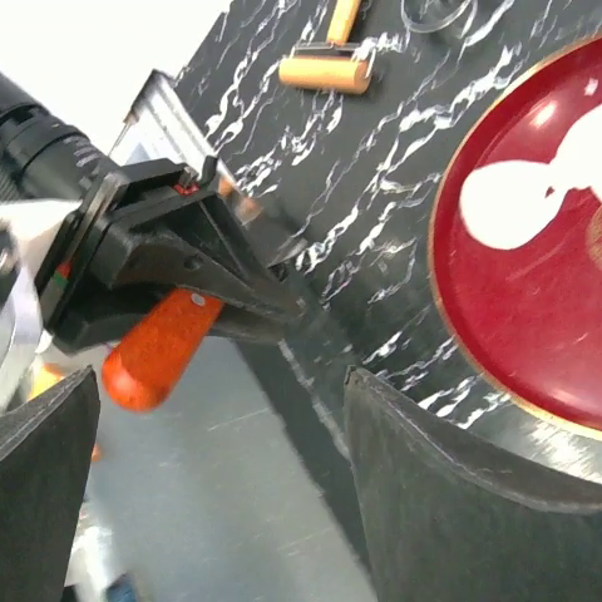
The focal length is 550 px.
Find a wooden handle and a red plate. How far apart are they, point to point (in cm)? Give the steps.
Wooden handle: at (143, 366), depth ≈ 19.0 cm
Red plate: at (597, 301), depth ≈ 40.3 cm
Offset in the image plane ≈ 30.7 cm
Depth offset = 40.3 - 19.0 = 21.3 cm
Distance = sqrt(offset in the image plane^2 + depth offset^2) = sqrt(30.7^2 + 21.3^2) = 37.4 cm
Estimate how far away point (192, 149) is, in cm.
75.0
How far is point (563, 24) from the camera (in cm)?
44.3
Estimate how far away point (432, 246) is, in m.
0.475
